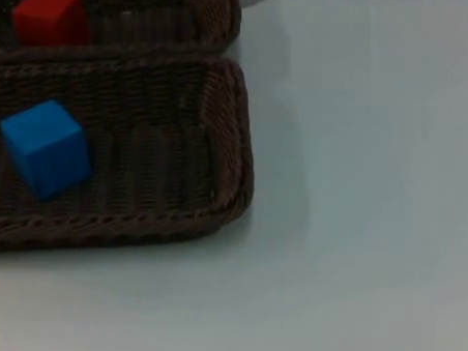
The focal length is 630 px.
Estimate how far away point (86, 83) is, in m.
0.566
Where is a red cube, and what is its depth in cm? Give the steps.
Location: (50, 17)
Endpoints: (11, 16), (86, 16)
Size in the image = 86 - 11 = 75 px
Real size ≈ 7.1 cm
Depth = focal length × real size / size in the image = 630 × 7.1 / 75 = 59.6 cm
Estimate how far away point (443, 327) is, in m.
0.446
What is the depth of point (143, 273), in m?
0.492
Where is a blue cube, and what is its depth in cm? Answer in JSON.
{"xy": [45, 147], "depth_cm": 49.6}
